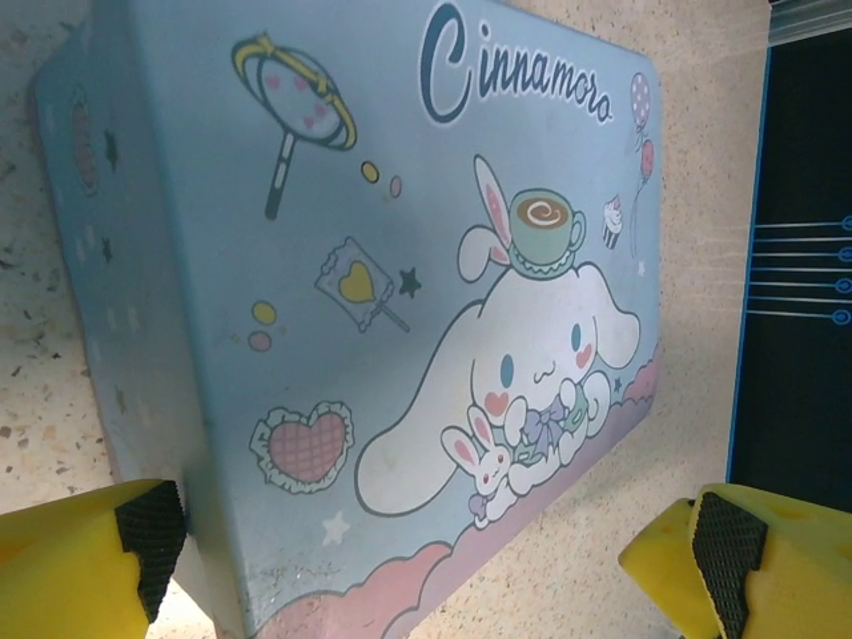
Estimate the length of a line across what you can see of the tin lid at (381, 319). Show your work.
Actual size ≈ 18.2 cm
Edges: (80, 319), (658, 319)
Size in pixels = 658 - 80 = 578 px
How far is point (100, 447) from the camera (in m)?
0.130
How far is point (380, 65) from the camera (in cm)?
8.9
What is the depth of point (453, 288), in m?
0.108
